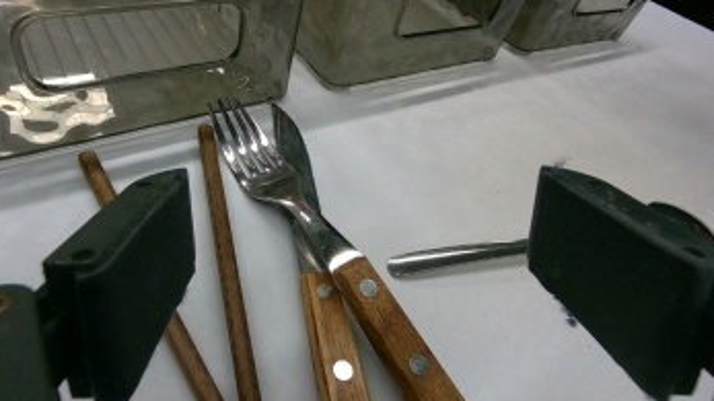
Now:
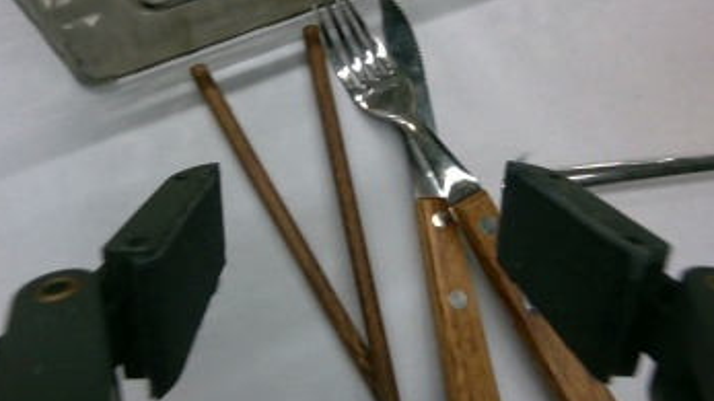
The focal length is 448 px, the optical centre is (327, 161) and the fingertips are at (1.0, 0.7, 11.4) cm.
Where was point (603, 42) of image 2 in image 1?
[466, 150]
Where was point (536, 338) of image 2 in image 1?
out of view
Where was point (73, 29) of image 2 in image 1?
out of view
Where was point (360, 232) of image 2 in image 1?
[241, 309]
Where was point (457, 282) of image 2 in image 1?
[342, 352]
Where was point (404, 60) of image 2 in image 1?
[292, 157]
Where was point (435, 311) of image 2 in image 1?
[319, 385]
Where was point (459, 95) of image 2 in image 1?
[344, 187]
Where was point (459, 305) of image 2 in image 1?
[345, 376]
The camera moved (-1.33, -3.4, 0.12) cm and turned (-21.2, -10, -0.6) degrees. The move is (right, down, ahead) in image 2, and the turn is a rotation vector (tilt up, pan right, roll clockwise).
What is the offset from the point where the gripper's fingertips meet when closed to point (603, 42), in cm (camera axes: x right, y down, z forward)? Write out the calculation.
In image 1: (466, 150)
Lens distortion: small
With the camera's turn undone = (466, 150) rotated by (21.2, 10, 0.6) degrees = (576, -32)
Shift in y = -32 - 42 = -74 px
Pixels from centre = -32 - 161 = -193 px
Depth = (focal length · move down - pixels from centre · move ahead) / shift = (448 · (-3.4) - (-193) · 0.12) / (-74) = (-1523.2 - (-23.16)) / (-74) = -1500.04 / (-74) = 20.3 cm
Right of the camera ≈ 12.7 cm
Down from the camera ≈ -5.5 cm
Offset = (right, down, depth) - fingertips = (12.7, -5.5, 20.3) - (1.0, 0.7, 11.4) = (11.7, -6.2, 8.9) cm
If I closed now, would that point be between the fingertips? no
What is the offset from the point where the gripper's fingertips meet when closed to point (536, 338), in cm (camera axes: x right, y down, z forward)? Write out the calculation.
In image 1: out of view, so can't triangulate
Estimated depth ≈ 13.8 cm
Right of the camera = (x - centre x) · depth / focal length = (536 - 327) · 13.8 / 448 = 6.4 cm
Down from the camera = (y - centre y) · depth / focal length = (338 - 161) · 13.8 / 448 = 5.5 cm
Offset = (right, down, depth) - fingertips = (6.4, 5.5, 13.8) - (1.0, 0.7, 11.4) = (5.4, 4.8, 2.4) cm
If I closed now, would that point be between the fingertips? no
